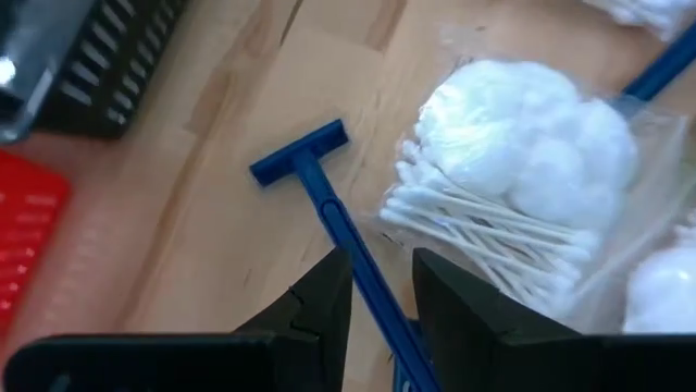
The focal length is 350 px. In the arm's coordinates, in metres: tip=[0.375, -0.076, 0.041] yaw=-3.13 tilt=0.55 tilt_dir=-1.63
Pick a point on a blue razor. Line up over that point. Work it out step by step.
Blue razor: pixel (325, 201)
Where the gripper would land: (374, 263)
Gap right in the image ≈ -0.019 m
Gap up in the image ≈ 0.022 m
Image right, in the arm's axes = (cos(yaw), sin(yaw)) = (cos(-3.13), sin(-3.13)) = (-1.000, -0.012)
Image up, in the arm's axes = (-sin(yaw), cos(yaw)) = (0.012, -1.000)
Move = gap right × image right + gap up × image up = -0.019 × (-1.000, -0.012) + 0.022 × (0.012, -1.000) = (0.019, -0.022) m
Target = tip + move = (0.375, -0.076) + (0.019, -0.022) = (0.394, -0.098) m
Length of the move = √(0.019² + (-0.022)²) = 0.029 m
Already lined up (within 0.02 m)? 0.029 ≥ 0.02, so no
